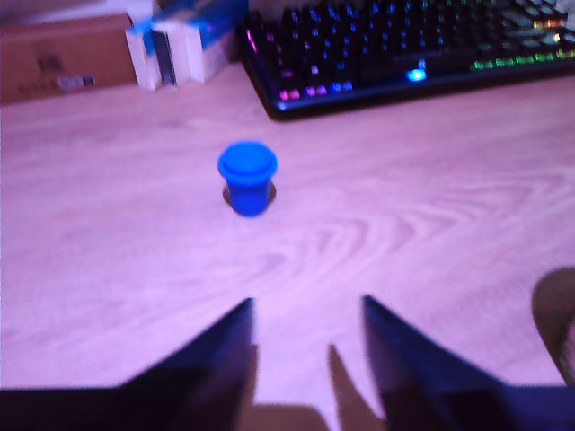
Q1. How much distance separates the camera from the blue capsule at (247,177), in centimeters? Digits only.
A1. 23.9

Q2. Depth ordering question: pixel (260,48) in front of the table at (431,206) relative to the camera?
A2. No.

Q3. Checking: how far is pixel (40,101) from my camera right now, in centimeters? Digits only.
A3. 35.4

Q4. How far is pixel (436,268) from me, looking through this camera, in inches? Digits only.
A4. 9.6

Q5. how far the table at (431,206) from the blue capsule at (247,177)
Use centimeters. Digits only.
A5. 13.1

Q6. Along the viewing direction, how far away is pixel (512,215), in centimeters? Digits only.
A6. 27.8

